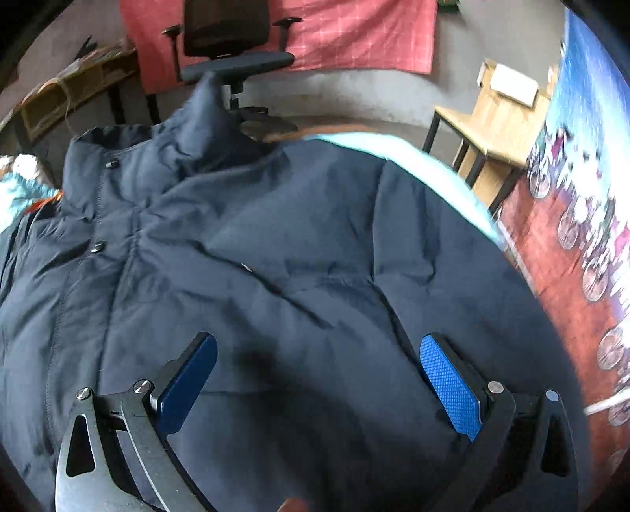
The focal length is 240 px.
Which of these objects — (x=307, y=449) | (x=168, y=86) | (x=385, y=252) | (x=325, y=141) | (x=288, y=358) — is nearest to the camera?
(x=307, y=449)

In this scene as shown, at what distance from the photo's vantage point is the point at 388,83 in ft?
3.973

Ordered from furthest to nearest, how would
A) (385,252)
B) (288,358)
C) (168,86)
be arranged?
(168,86) > (385,252) > (288,358)

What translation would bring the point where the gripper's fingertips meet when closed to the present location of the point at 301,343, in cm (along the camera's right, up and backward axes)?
(-0.7, -0.5, 1.4)

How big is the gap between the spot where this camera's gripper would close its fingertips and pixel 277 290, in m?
0.030

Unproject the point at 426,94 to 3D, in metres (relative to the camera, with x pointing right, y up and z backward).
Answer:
(0.777, 1.204, -1.261)

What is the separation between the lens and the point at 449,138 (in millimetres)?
1403

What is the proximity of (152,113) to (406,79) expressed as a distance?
1.689 meters

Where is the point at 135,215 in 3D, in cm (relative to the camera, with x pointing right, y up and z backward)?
(-14.4, 3.9, -15.1)

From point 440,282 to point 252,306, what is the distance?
10.6 centimetres

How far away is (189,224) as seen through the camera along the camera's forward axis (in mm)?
147

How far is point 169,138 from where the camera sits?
16.2 cm

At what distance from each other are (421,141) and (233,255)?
63.16 inches

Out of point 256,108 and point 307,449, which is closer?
point 307,449

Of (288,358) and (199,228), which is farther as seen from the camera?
(199,228)

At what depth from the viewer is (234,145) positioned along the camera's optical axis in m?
0.161

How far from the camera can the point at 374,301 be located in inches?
4.91

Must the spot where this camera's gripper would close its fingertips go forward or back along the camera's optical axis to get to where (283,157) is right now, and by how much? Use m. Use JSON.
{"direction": "forward", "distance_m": 0.044}

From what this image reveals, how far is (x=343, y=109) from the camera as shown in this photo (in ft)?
4.465

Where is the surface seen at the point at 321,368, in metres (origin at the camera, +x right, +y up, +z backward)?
(0.003, -0.050, -0.110)

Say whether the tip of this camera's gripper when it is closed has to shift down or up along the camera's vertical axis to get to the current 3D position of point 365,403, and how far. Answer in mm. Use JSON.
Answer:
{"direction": "down", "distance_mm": 30}

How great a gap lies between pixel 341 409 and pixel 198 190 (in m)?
0.164

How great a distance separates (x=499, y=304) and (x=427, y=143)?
35.41 inches

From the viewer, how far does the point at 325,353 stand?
114mm

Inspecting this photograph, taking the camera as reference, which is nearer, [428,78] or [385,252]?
[385,252]

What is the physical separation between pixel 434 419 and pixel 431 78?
6.174 ft

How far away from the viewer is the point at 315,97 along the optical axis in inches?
50.00
